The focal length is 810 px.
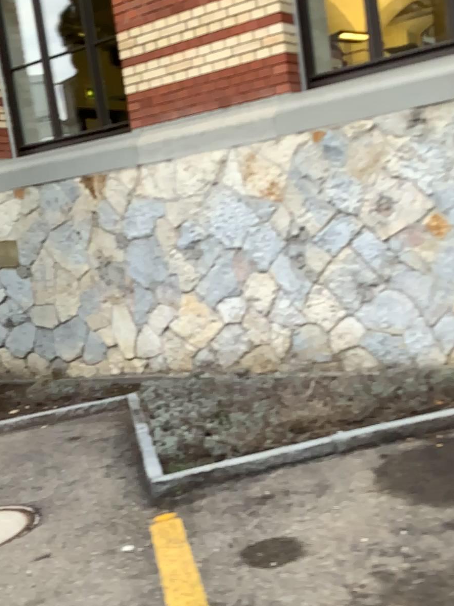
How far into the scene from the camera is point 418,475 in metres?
3.75

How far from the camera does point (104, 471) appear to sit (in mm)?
4709

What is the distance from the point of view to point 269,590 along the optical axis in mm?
2906

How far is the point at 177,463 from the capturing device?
4412 mm

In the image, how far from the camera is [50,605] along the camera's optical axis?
10.1 feet

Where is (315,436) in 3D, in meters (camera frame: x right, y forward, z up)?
(0.49, 4.52, -0.75)

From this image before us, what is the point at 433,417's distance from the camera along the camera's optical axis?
446cm

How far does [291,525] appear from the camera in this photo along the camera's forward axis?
3.45 m

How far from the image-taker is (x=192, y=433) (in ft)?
14.9

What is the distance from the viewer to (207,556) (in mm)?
3293
